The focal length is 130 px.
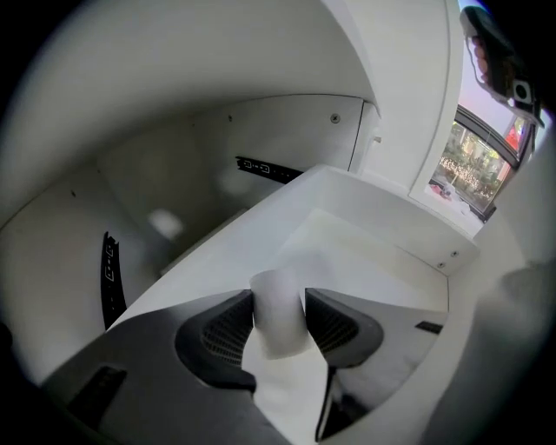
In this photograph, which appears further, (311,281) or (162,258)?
(162,258)

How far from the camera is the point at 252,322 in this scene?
101 mm

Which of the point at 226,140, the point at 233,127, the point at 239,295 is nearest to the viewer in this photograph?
the point at 239,295

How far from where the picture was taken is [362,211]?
176 millimetres

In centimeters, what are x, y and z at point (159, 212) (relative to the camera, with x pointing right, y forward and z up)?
(-44.4, 38.9, 3.5)

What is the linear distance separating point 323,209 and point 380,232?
10.1 cm

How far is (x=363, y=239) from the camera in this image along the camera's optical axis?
0.180 meters

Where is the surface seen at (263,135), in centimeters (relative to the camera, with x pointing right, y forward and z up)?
(-2.9, 22.9, 17.0)

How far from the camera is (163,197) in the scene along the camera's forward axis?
384mm

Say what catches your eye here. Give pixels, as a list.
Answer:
- open white drawer (408,229)

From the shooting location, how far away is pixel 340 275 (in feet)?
0.489

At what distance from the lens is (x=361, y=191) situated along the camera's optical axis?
0.528 feet

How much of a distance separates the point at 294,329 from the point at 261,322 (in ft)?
0.096

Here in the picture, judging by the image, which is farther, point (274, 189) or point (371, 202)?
point (274, 189)

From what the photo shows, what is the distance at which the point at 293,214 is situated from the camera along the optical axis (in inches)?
6.56

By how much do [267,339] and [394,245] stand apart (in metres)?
0.217

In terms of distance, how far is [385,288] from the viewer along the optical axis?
130 millimetres

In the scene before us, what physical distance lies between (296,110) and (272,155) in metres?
0.098
